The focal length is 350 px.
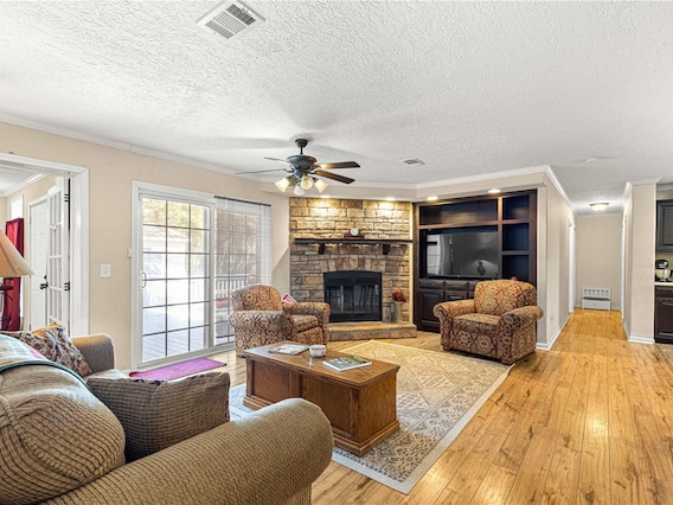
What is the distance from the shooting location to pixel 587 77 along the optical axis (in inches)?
91.0

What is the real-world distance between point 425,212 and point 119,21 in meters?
5.30

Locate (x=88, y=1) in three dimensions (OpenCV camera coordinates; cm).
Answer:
(-117, -119, 169)

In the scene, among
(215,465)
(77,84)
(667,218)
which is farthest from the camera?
(667,218)

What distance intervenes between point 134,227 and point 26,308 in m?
2.78

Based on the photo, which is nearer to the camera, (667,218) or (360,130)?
(360,130)

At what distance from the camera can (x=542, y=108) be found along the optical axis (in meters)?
2.80

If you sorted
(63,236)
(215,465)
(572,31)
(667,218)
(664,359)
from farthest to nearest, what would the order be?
(667,218)
(664,359)
(63,236)
(572,31)
(215,465)

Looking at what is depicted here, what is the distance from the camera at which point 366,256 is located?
6188mm

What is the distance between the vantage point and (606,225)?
8595 mm

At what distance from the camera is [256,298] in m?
4.69

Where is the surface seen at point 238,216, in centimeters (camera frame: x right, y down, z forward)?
(-141, -52, 513)

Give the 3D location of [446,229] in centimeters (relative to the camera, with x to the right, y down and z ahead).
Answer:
(192, -41, 616)

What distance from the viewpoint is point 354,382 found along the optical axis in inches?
90.2

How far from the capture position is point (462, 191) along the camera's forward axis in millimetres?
5414

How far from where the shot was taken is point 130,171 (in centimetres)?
391

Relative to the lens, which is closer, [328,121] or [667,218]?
[328,121]

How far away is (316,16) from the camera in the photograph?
5.80 feet

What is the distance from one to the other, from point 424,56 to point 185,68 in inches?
59.3

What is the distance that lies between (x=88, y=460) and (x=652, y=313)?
6961 mm

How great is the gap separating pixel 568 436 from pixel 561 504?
2.70 feet

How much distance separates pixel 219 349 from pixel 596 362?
15.8 feet

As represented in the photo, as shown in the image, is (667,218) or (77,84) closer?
(77,84)
